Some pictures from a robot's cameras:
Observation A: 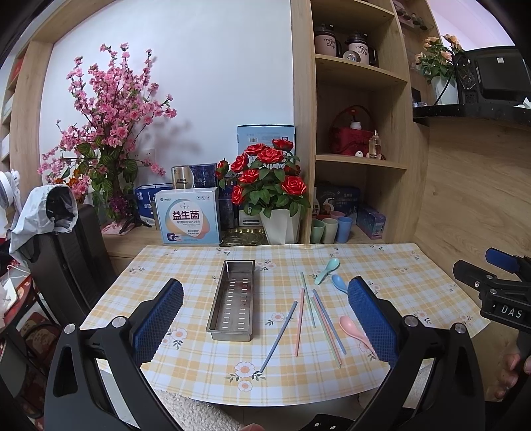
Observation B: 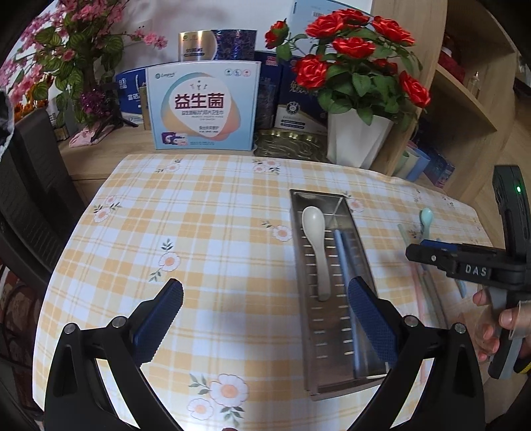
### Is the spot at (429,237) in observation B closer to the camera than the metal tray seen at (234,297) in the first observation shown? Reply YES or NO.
YES.

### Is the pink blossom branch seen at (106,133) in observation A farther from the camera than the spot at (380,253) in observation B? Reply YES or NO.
YES.

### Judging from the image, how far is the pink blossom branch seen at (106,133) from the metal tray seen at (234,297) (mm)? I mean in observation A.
963

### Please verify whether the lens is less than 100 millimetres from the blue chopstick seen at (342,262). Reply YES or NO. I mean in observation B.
NO.

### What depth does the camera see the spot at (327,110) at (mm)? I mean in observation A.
899

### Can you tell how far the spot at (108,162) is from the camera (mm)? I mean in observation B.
445

